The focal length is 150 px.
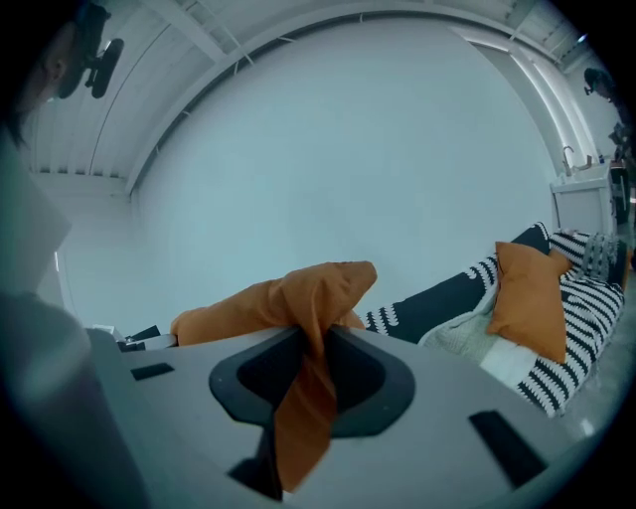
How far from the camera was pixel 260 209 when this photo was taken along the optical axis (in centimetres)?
80.5

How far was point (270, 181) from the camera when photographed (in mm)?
771

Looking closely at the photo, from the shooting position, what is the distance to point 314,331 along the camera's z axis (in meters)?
0.098

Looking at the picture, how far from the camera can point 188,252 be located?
3.247ft

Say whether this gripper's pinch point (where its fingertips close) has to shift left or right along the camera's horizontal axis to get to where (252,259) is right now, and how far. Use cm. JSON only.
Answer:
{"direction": "left", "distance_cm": 38.3}

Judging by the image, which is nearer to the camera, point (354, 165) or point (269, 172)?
point (354, 165)

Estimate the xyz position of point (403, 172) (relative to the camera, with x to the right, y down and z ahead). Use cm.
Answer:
(41.5, -39.0, 61.8)

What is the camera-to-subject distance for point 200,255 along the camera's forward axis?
37.84 inches

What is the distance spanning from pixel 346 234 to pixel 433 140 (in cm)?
68.7

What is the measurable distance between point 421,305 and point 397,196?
1.799ft

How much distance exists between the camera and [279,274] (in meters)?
0.834

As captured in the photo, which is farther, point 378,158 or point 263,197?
point 263,197

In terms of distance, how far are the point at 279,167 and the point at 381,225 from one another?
616mm

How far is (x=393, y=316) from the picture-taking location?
0.671m

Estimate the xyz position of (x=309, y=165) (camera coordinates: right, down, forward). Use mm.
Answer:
(-44, -453, 712)

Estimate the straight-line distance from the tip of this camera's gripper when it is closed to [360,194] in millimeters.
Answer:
698

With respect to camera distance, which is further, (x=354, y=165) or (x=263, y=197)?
(x=263, y=197)

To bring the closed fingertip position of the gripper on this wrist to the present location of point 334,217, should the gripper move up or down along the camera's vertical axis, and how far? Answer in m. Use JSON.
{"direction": "up", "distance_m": 0.230}

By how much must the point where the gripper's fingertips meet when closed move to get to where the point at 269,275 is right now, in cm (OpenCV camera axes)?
(-27.4, 8.0, 74.2)

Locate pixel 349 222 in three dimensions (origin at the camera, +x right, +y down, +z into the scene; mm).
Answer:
(152, -151, 713)

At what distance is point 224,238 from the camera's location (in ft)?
2.913

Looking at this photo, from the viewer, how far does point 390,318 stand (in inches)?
26.44

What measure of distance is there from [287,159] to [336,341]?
34.37 inches

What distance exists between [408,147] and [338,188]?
42.2 cm

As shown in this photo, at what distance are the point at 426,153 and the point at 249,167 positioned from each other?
975 millimetres
